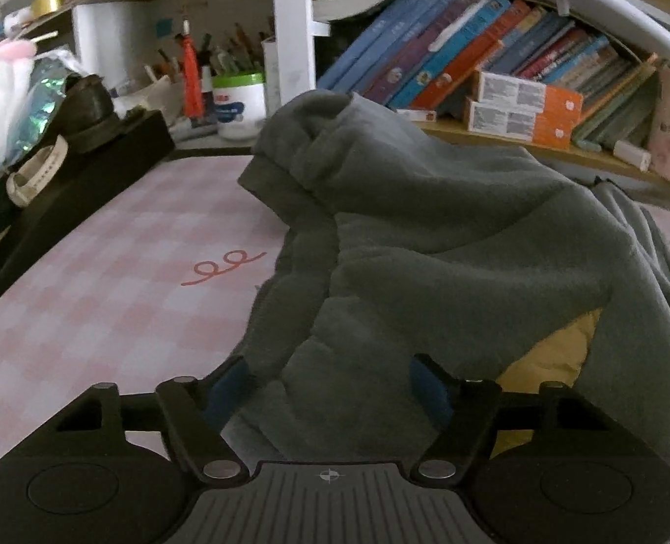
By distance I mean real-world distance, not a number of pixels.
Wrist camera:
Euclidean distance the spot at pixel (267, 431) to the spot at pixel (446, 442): 0.08 meters.
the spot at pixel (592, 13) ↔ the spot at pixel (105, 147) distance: 0.64 meters.
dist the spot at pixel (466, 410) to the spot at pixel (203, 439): 0.06 meters.
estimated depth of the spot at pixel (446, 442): 0.07 meters.
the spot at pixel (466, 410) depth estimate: 0.08 meters.
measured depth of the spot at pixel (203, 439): 0.07 meters.
